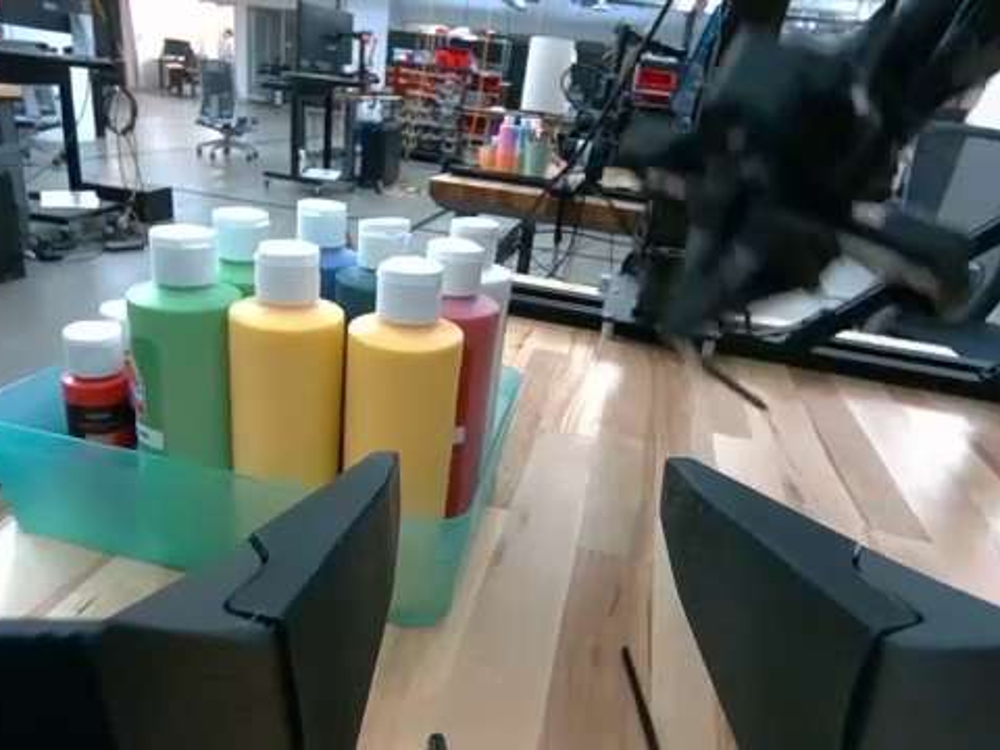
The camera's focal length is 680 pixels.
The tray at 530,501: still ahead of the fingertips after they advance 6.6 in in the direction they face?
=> yes
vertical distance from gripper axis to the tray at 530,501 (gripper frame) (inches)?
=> down 6.8 in
